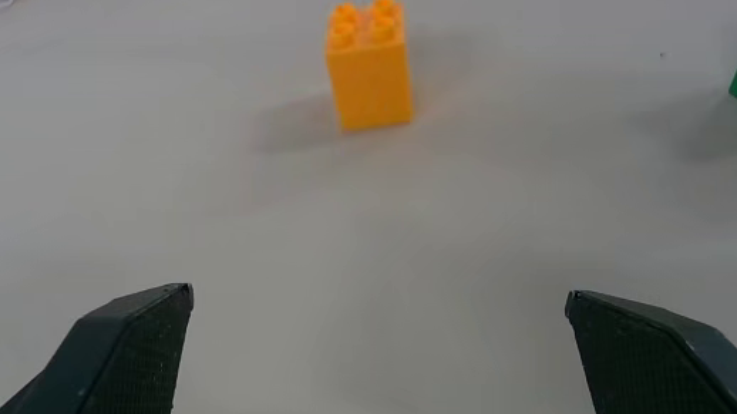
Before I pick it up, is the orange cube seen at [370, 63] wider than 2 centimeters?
yes
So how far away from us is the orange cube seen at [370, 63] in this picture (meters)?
0.224 meters
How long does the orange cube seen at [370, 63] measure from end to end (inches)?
2.0 inches
